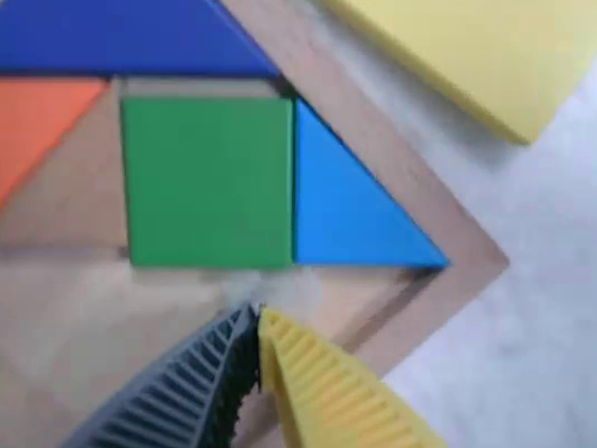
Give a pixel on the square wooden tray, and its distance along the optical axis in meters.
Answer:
(468, 262), 0.112 meters

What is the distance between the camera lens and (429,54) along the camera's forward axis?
0.105 meters

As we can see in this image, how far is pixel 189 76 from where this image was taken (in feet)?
0.345

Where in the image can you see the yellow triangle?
[488,28]

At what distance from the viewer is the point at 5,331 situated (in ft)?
0.394

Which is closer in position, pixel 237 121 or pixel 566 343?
pixel 237 121

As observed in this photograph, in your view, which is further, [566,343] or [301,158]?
[566,343]

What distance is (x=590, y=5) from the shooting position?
0.104m

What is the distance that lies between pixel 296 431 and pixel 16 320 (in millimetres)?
74

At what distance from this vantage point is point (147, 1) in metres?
0.099

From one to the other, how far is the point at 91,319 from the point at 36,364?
1.9 centimetres

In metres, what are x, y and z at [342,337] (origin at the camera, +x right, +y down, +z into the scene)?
(0.011, 0.027, 0.121)

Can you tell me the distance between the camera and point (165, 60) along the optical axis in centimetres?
10.1

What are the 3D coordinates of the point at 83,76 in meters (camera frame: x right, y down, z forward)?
(-0.044, -0.030, 0.103)

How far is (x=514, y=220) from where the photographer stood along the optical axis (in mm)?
120

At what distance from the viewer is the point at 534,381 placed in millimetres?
128

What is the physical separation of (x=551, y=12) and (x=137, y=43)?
0.083m

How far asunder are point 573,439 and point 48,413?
0.132 metres
